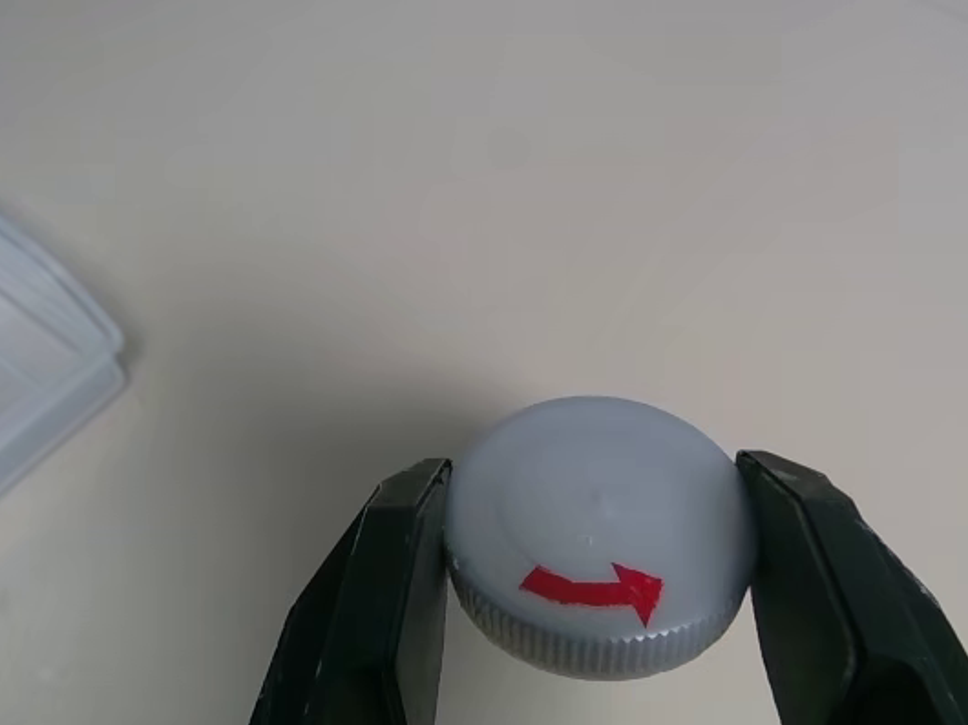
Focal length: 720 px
the grey cap at [599, 537] aperture needed: 5.0 centimeters
the grey cap at [599, 537] depth: 10.8 centimeters
